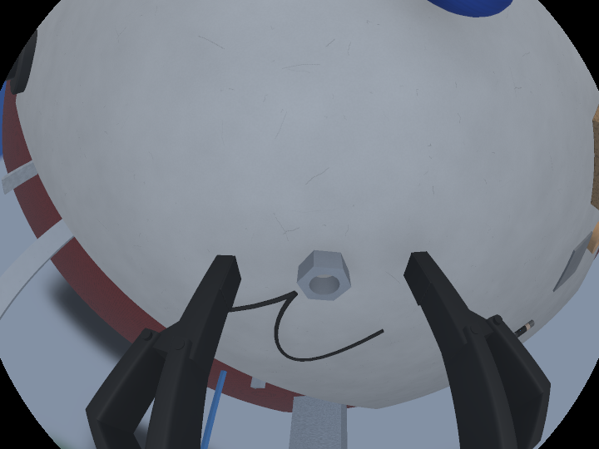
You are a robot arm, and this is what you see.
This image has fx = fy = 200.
Which has the lower depth value, the spot at (160, 306) or the spot at (126, 243)? The spot at (126, 243)
How long would a straight line from the nut located at (324, 285) to the spot at (126, 243) be? 15.6 cm
Give me the range from the camera to the nut located at (324, 285). 11.5 cm
What's the z-distance of the spot at (306, 202) from the camera? 9.6 cm
Figure out whether the spot at (251, 115) or the spot at (234, 235) is nearer the camera. The spot at (251, 115)
Find the depth of the spot at (115, 130). 7.8 cm
